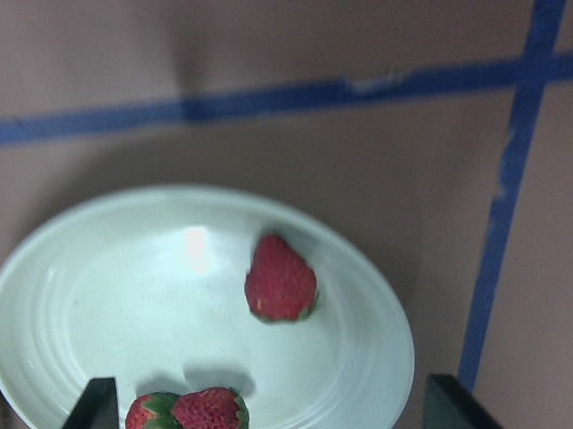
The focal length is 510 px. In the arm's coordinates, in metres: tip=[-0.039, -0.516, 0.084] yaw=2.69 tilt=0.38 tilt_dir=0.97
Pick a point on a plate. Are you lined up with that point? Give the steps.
Plate: pixel (123, 289)
Spot straight below the gripper: (271, 293)
Gap right in the picture: about -0.066 m
Gap up in the picture: about -0.015 m
Picture right, in the arm's axes = (cos(yaw), sin(yaw)) = (cos(2.69), sin(2.69)) = (-0.900, 0.436)
Picture up, in the arm's axes = (-sin(yaw), cos(yaw)) = (-0.436, -0.900)
Move = gap right * picture right + gap up * picture up = -0.066 * (-0.900, 0.436) + (-0.015) * (-0.436, -0.900) = (0.066, -0.015) m
New position = tip + move = (-0.039, -0.516) + (0.066, -0.015) = (0.027, -0.531) m
Distance to move = sqrt(0.066^2 + (-0.015)^2) = 0.068 m
Lined up (within 0.02 m)? 0.068 >= 0.02, so no
